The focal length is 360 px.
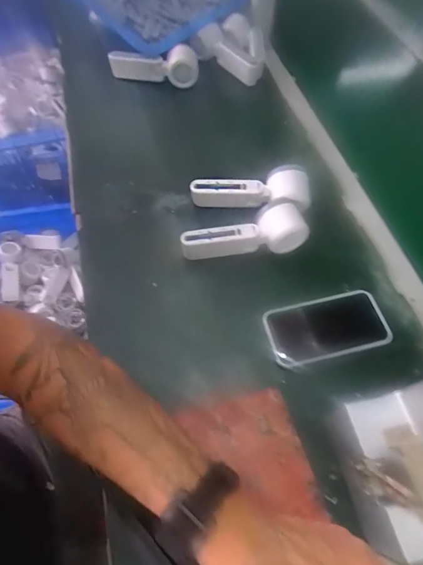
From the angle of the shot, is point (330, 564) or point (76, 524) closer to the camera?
point (330, 564)

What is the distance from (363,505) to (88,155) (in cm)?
78.9

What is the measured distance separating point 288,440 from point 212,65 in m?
0.646

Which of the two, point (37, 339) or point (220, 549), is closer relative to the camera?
point (220, 549)

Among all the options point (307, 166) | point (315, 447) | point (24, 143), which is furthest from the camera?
point (24, 143)

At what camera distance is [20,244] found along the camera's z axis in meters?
0.940

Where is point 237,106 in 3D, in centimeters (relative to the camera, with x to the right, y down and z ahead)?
(6.0, -40.8, 83.0)

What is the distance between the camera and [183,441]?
0.279 metres

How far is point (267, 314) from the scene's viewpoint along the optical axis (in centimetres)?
44.0

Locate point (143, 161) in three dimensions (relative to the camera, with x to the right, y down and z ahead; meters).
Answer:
(-0.162, -0.290, 0.855)

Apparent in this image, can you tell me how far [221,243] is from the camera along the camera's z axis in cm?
46.5

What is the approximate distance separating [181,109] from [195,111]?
0.043m

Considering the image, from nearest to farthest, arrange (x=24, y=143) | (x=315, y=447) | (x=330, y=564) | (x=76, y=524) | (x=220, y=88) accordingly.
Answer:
(x=330, y=564), (x=315, y=447), (x=76, y=524), (x=220, y=88), (x=24, y=143)

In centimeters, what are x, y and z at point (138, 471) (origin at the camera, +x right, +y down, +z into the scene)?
(-5.4, 13.9, 26.4)

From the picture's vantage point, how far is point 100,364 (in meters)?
0.298

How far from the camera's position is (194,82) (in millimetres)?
659

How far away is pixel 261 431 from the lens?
1.153 feet

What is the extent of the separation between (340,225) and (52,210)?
28.39 inches

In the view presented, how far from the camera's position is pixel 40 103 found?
3.286ft

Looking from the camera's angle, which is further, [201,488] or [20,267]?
[20,267]

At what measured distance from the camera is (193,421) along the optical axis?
0.348 metres

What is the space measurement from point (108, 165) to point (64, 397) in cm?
69.4

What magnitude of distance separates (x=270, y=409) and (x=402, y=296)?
0.236 metres
